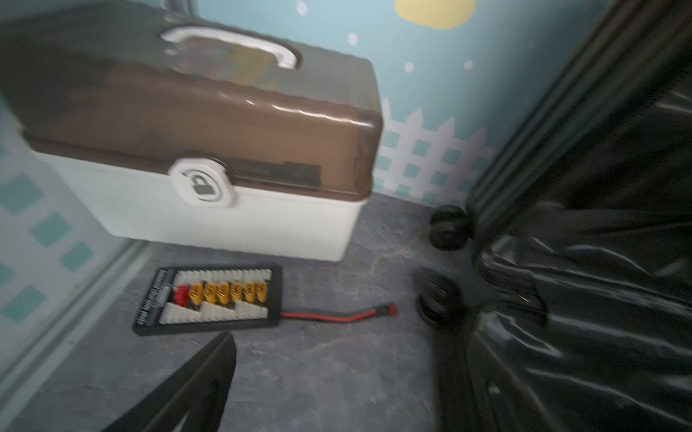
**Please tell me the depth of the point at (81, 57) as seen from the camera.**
182 mm

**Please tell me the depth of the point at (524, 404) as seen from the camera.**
62 mm

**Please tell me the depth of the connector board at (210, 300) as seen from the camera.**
267 mm

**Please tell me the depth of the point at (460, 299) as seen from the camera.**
302 mm

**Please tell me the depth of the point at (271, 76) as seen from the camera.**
218 mm

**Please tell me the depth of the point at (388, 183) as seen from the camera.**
509 mm

